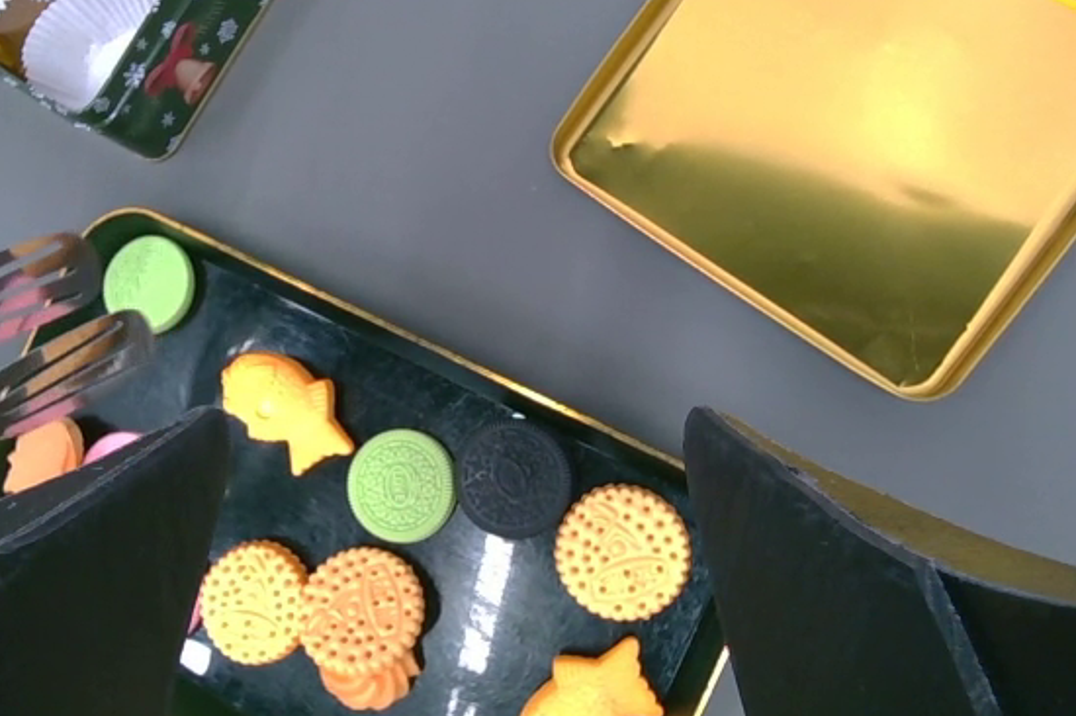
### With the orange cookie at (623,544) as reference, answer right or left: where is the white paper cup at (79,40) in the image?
left

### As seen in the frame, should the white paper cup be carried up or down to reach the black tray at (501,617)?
down

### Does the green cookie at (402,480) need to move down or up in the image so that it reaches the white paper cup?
up

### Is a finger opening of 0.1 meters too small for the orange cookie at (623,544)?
no

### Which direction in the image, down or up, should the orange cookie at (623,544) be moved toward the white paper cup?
up

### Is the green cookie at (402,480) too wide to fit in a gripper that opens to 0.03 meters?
yes

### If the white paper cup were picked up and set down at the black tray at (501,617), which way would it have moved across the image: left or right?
right

